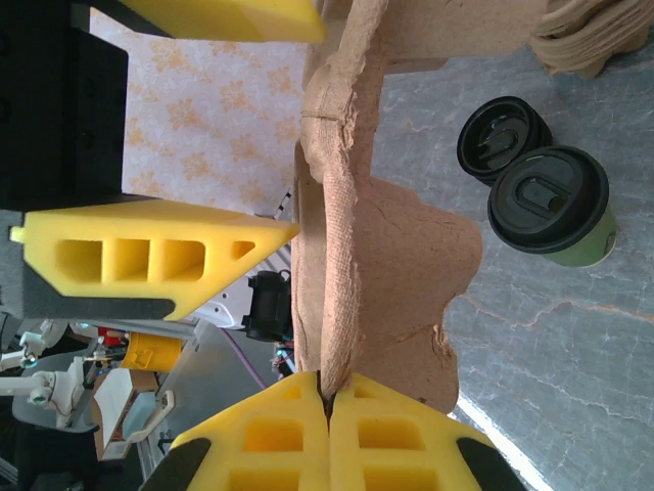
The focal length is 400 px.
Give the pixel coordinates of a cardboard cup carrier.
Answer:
[388, 266]

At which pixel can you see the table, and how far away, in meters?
[557,348], 0.375 meters

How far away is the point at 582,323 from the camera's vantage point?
367 millimetres

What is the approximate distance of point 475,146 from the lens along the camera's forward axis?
1.491 ft

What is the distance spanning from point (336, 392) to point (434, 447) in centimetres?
2.4

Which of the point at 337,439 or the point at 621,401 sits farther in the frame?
the point at 621,401

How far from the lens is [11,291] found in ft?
0.310

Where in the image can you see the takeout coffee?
(550, 199)

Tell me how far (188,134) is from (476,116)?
1.594 ft

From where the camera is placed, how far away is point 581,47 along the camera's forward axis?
14.55 inches

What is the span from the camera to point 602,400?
0.340 meters

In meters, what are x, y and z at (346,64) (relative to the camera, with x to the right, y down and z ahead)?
(0.003, -0.039, 0.088)

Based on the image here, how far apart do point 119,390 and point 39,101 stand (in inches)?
38.94

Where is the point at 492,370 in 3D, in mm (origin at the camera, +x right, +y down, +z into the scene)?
(167, 133, 411)

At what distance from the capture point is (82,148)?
5.08 inches

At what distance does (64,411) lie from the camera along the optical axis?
3.868 feet

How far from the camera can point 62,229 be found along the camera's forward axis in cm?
9.2

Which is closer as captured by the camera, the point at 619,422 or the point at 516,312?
the point at 619,422

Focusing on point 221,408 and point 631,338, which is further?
point 221,408

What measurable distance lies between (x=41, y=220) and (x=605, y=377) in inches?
16.30
